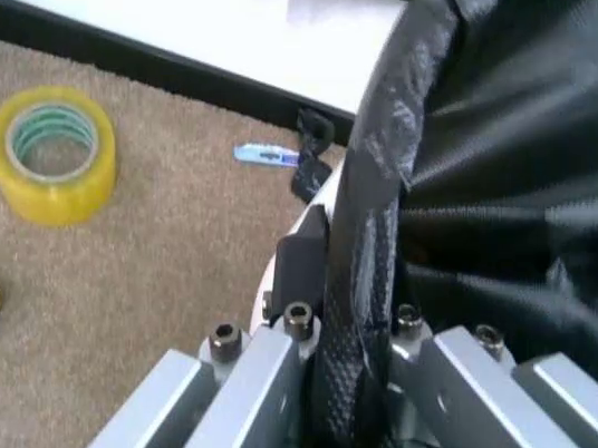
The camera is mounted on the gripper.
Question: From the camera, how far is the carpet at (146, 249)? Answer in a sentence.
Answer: In camera coordinates, the carpet at (146, 249) has a depth of 430 millimetres.

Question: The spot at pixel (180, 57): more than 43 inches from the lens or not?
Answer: no

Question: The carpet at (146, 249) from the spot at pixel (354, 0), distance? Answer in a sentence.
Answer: A string stretched from the carpet at (146, 249) to the spot at pixel (354, 0) would measure 343 millimetres.

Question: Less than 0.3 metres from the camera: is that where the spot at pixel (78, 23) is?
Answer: no

